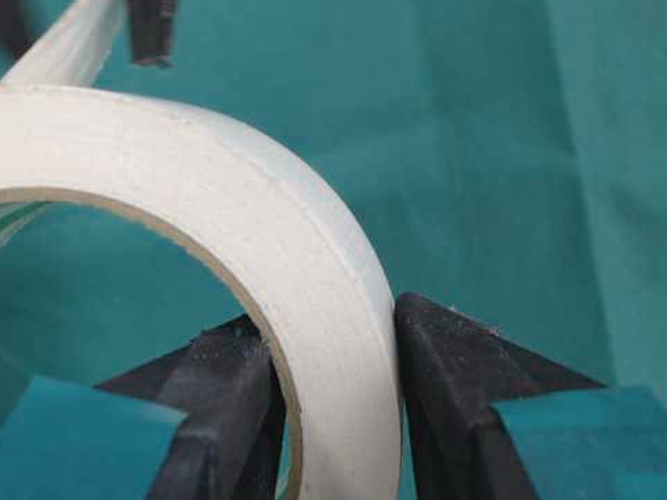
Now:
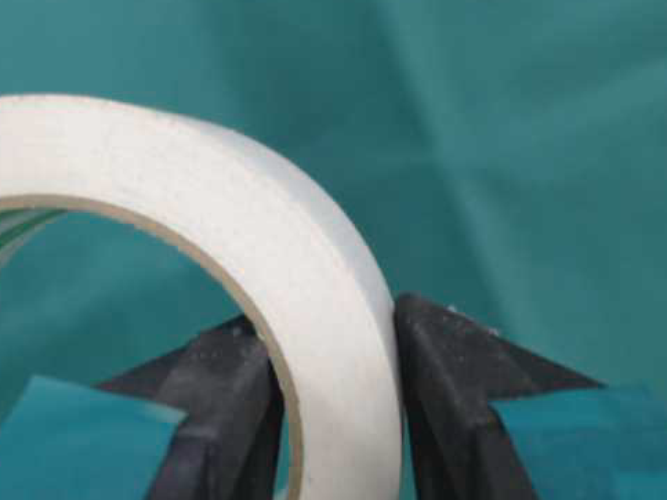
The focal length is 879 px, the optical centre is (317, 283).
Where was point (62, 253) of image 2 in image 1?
hidden
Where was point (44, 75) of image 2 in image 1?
[240, 1]
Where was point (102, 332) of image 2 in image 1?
hidden
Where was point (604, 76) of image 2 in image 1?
out of view
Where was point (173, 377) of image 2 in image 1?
on the gripper
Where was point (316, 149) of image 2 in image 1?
[496, 151]
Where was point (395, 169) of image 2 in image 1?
[568, 191]
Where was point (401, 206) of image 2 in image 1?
[564, 228]
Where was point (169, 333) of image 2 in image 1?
hidden
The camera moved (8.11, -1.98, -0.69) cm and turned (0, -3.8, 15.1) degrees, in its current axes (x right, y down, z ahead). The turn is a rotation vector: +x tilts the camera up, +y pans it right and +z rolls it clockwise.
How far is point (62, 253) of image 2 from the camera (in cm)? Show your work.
Match in image 1: hidden, so can't triangulate
Depth by eye ≈ 38.5 cm
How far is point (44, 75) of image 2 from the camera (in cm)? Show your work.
Match in image 1: (240, 1)
Lens distortion: small
Corrected for the turn = (240, 1) rotated by (0, 3.8, -15.1) degrees = (228, 25)
Shift in x = 228 - 44 = 184 px
Pixels from centre = 228 - 317 = -89 px
Depth = (focal length × move right - pixels from centre × move ahead) / shift = (879 × 8.11 - (-89) × (-0.69)) / 184 = (7128.69 - 61.41) / 184 = 7067.28 / 184 = 38.4 cm
